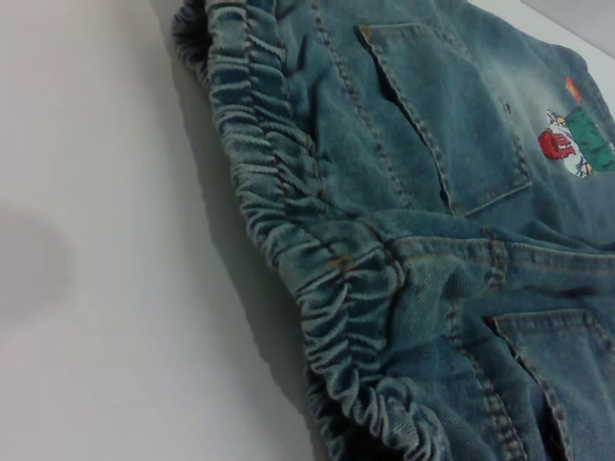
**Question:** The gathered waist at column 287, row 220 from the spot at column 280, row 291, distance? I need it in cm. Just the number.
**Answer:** 3.0

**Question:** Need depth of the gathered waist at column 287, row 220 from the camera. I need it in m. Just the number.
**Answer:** 0.214

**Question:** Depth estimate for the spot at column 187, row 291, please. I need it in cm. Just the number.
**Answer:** 20.0

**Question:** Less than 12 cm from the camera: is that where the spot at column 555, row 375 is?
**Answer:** nope

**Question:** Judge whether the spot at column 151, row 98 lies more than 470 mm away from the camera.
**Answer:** nope

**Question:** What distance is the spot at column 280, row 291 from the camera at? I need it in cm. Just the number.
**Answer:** 22.6

